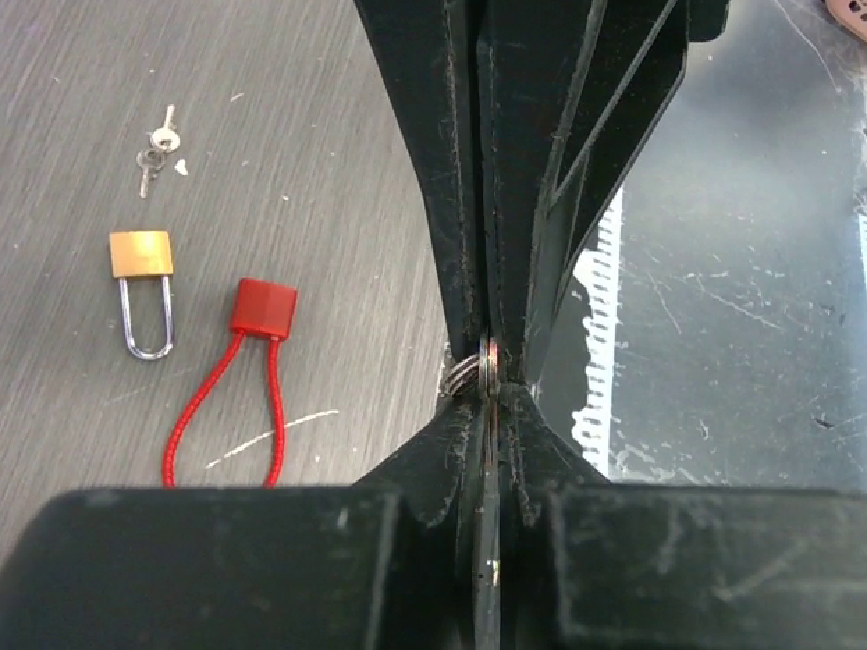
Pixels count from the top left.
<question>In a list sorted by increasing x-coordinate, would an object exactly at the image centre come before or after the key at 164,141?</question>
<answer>After</answer>
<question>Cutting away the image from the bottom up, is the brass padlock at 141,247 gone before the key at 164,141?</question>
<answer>Yes</answer>
